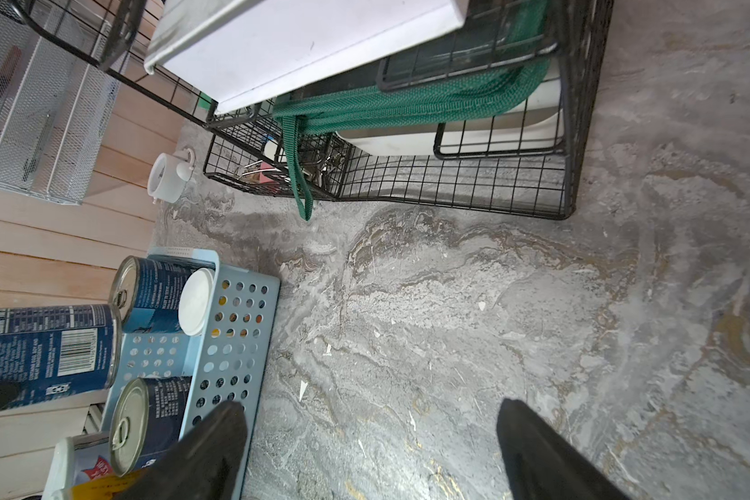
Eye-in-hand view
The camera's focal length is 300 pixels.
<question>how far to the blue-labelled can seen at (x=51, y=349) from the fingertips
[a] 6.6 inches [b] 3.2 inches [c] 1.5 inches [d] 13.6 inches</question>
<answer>[d]</answer>
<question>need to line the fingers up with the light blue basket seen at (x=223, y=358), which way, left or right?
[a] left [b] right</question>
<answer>[a]</answer>
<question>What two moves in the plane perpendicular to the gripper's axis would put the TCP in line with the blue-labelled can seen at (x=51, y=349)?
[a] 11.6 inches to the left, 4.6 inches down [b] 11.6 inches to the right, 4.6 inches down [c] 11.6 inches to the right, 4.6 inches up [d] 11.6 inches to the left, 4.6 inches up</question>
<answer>[a]</answer>
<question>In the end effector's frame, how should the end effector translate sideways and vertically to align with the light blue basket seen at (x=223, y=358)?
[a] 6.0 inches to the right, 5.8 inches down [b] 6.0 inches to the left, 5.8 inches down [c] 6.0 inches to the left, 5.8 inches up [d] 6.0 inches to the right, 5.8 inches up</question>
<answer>[b]</answer>
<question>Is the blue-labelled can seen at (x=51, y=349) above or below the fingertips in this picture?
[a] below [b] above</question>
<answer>[b]</answer>
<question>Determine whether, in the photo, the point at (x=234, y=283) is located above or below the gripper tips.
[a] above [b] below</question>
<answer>[a]</answer>
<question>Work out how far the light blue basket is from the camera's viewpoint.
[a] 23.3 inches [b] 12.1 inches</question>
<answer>[b]</answer>
